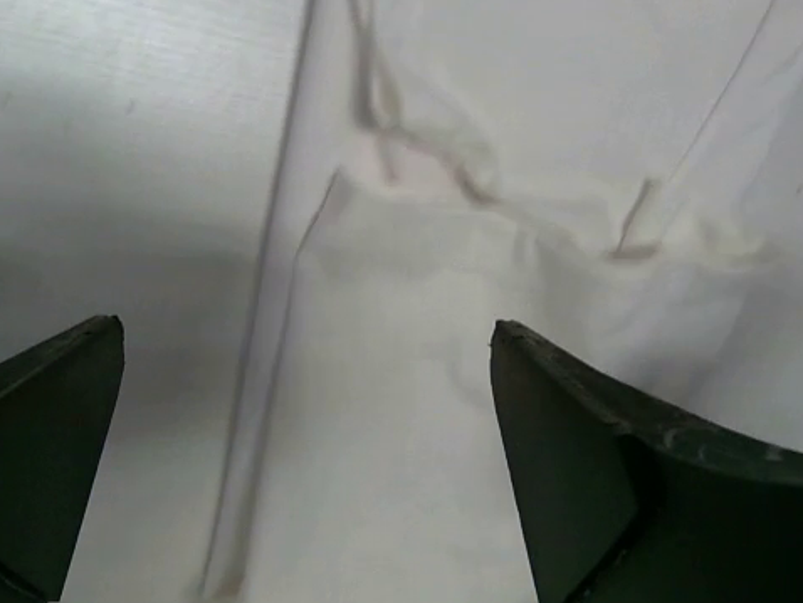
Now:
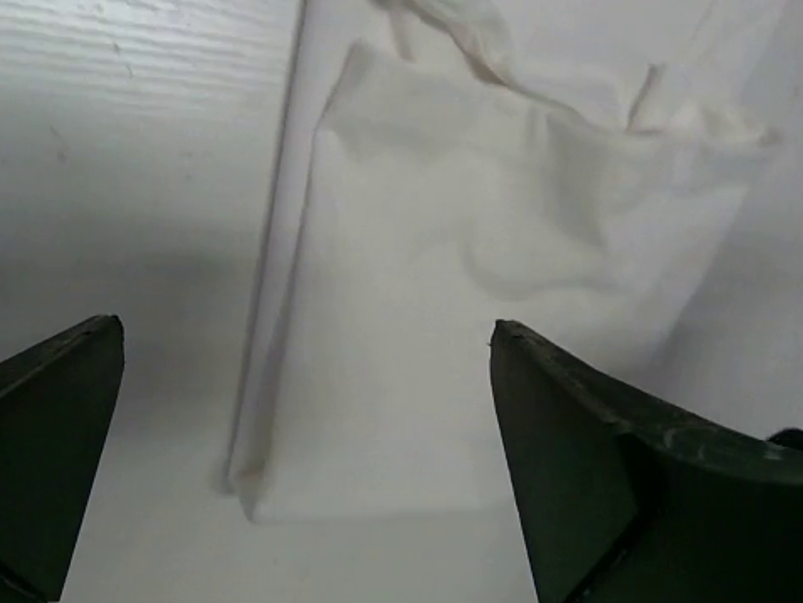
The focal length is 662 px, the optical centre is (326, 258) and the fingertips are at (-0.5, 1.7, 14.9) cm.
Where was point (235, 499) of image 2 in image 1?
out of view
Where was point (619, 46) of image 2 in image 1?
[611, 162]
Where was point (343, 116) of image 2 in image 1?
[325, 243]
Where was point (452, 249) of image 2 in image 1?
[438, 366]
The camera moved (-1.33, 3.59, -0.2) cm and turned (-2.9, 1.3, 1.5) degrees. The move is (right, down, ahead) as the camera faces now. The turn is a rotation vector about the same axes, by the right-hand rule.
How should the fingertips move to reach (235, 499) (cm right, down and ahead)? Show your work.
Match in image 1: out of view, so can't triangulate
Depth ≈ 28.2 cm
Right of the camera = (x − centre x) × depth / focal length = (235 − 326) × 28.2 / 662 = -3.9 cm
Down from the camera = (y − centre y) × depth / focal length = (499 − 258) × 28.2 / 662 = 10.3 cm
From the fingertips = (right, down, depth) − fingertips = (-3.9, 10.3, 28.2) − (-0.5, 1.7, 14.9) = (-3.4, 8.6, 13.3) cm
Is that point where the fingertips would close? no
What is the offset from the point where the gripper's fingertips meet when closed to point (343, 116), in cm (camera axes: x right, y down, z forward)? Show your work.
Match in image 1: (325, 243)
Lens distortion: small
Without the rotation = (325, 243) rotated by (2.9, -1.3, -1.5) degrees = (309, 210)
Parallax in y = 210 − 116 = 94 px
Pixels from centre = 210 − 258 = -48 px
Depth = (focal length × move down − pixels from centre × move ahead) / parallax = (662 × 3.59 − (-48) × (-0.2)) / 94 = (2376.58 − 9.6) / 94 = 2366.98 / 94 = 25.2 cm
Right of the camera = (x − centre x) × depth / focal length = (343 − 326) × 25.2 / 662 = 0.6 cm
Down from the camera = (y − centre y) × depth / focal length = (116 − 258) × 25.2 / 662 = -5.4 cm
From the fingertips = (right, down, depth) − fingertips = (0.6, -5.4, 25.2) − (-0.5, 1.7, 14.9) = (1.1, -7.1, 10.3) cm
Is that point where the fingertips would close? no
